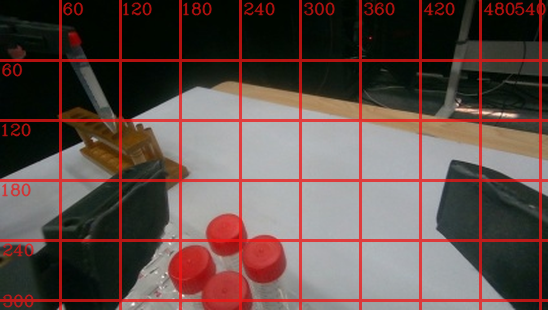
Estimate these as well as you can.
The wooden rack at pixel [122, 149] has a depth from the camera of 33.4 cm.
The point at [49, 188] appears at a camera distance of 43.8 cm.
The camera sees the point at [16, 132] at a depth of 84.1 cm.
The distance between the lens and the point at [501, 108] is 153.8 cm.
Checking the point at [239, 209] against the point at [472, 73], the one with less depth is the point at [239, 209].
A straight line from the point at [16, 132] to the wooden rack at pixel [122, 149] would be 78.4 cm long.
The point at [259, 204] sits 34.2 cm from the camera.
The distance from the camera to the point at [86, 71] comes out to 30.8 cm.
